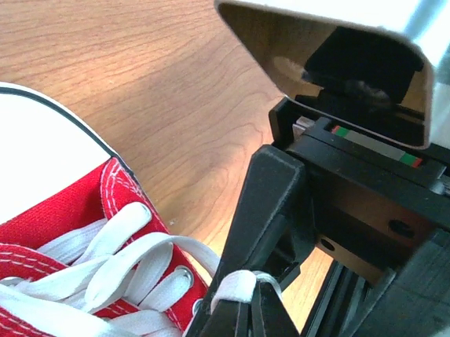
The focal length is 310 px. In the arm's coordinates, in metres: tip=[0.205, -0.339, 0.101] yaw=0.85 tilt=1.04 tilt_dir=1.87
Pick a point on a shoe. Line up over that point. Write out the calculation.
Shoe: pixel (102, 291)
Spot straight below the gripper: (190, 303)
Offset right in the picture ≈ -0.032 m
Offset up in the picture ≈ 0.003 m
Picture right, in the arm's axes = (cos(yaw), sin(yaw)) = (cos(0.85), sin(0.85)) = (0.660, 0.751)
Picture up, in the arm's axes = (-sin(yaw), cos(yaw)) = (-0.751, 0.660)
Move = offset right × picture right + offset up × picture up = -0.032 × (0.660, 0.751) + 0.003 × (-0.751, 0.660) = (-0.023, -0.022) m
Goal = tip + move = (0.205, -0.339) + (-0.023, -0.022) = (0.182, -0.361) m
Length of the move = √((-0.023)² + (-0.022)²) = 0.032 m
Lined up before the move (within 0.02 m)? 0.032 ≥ 0.02, so no
